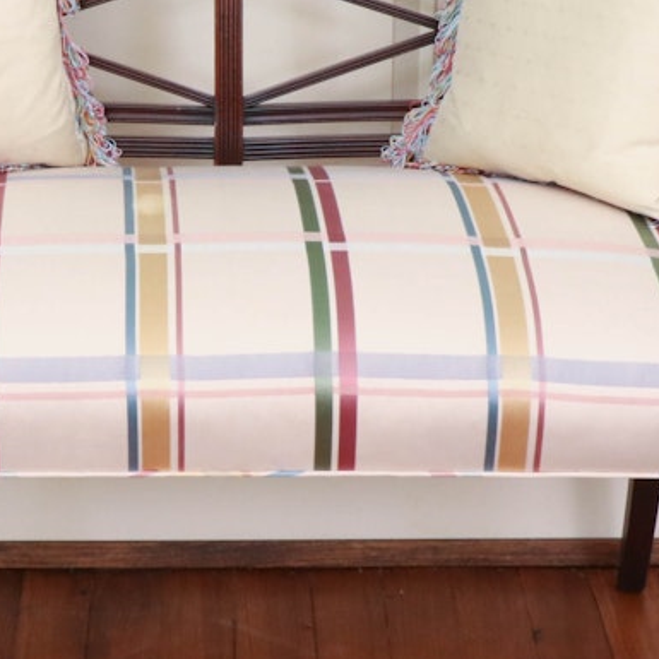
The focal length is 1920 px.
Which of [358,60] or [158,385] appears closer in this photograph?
[158,385]

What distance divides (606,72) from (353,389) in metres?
0.43

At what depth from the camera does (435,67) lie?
2.11 metres

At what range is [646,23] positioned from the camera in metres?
1.86

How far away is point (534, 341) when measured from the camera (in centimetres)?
171

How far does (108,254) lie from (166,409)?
0.18 meters

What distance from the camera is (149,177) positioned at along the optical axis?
6.53 feet

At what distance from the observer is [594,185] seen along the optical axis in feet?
6.26

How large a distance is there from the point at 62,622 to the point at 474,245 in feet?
2.45

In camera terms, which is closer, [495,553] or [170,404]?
[170,404]

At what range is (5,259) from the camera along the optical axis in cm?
177

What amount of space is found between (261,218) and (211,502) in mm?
606

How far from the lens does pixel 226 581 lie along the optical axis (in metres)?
2.34

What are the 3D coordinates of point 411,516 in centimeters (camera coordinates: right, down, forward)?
(10, 23, 239)

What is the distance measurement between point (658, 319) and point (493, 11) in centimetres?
42

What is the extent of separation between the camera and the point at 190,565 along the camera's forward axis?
7.77 ft

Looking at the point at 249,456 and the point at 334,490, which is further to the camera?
the point at 334,490

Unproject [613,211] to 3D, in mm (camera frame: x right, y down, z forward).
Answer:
(280, -116, 1909)

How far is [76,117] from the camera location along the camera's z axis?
6.66ft

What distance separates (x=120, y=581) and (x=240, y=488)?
185mm

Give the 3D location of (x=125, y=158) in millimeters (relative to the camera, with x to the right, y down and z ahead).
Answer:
(-242, -204, 2276)
